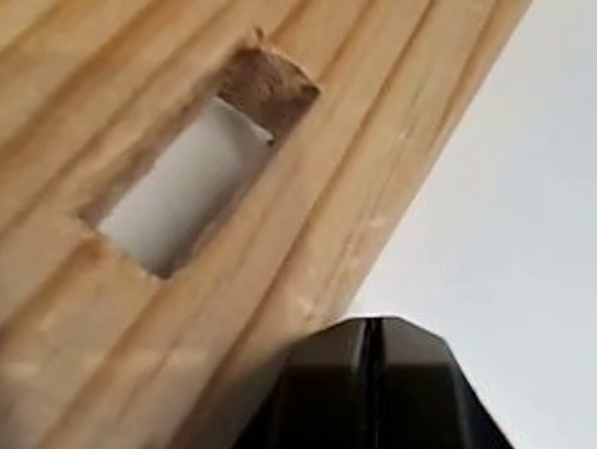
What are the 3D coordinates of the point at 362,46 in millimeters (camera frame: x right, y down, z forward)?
(11, -30, 111)

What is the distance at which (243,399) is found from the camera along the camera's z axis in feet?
0.29

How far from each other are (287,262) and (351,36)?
0.04 m

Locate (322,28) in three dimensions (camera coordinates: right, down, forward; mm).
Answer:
(4, -32, 111)

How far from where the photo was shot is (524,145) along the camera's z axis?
0.12 meters

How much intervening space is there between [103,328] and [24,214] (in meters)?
0.02

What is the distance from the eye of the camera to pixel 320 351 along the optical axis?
0.296ft

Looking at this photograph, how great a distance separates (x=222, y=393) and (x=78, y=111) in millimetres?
45

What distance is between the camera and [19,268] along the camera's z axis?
0.09 m

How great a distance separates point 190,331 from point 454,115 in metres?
0.06

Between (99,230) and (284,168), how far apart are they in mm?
28

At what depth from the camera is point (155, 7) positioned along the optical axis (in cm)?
10.7

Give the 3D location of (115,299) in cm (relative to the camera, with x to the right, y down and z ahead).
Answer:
(-2.4, 1.0, 8.8)

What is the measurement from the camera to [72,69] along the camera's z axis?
3.97 inches

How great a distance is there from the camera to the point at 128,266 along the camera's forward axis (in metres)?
0.09

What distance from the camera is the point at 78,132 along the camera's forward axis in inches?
3.82

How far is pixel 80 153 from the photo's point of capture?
0.315ft
